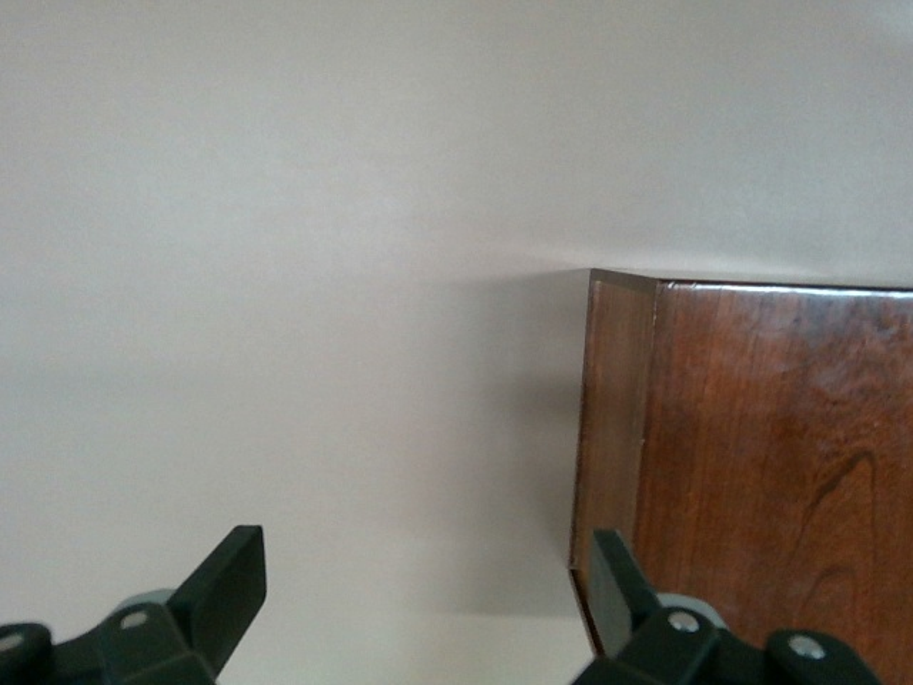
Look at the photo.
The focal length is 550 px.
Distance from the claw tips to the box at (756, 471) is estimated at 318 mm.
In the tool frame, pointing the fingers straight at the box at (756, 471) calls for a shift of 221 mm right and 45 mm down.
